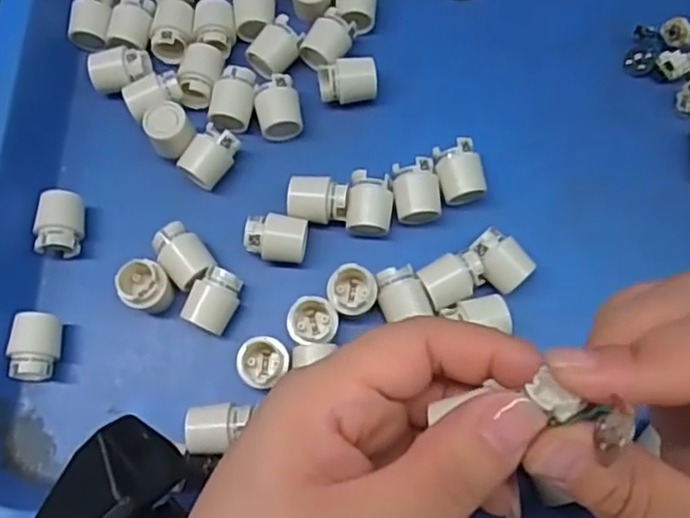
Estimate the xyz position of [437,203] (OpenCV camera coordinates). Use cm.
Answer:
(4.2, -2.6, 31.5)

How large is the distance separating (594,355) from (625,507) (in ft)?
0.126

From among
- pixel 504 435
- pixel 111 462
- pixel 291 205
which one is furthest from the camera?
pixel 291 205

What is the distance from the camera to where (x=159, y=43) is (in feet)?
1.124

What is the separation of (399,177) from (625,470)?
0.179 meters

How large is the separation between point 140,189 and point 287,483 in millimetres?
209

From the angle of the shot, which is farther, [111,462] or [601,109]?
[601,109]

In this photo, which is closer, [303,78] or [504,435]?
[504,435]

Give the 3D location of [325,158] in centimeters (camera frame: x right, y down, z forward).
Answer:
(-1.0, -4.9, 34.0)

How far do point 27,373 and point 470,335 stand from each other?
0.671 feet

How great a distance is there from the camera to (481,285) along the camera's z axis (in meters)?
0.307

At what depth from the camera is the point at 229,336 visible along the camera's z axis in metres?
0.313

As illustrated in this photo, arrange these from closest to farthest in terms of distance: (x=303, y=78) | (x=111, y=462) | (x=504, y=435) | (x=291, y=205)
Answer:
(x=504, y=435), (x=111, y=462), (x=291, y=205), (x=303, y=78)

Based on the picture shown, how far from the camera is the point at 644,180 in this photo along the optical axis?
1.106ft

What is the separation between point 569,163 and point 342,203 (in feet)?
0.388

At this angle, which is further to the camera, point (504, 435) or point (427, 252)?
point (427, 252)

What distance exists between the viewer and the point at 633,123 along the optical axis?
346mm

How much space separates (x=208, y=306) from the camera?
299mm

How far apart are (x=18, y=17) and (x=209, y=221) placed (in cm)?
13.1

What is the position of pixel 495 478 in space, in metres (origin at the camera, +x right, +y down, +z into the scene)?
(0.036, 0.053, 0.166)

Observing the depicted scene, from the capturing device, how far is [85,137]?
1.143 feet

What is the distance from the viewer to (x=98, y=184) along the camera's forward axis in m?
0.341

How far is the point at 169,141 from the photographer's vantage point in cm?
32.0
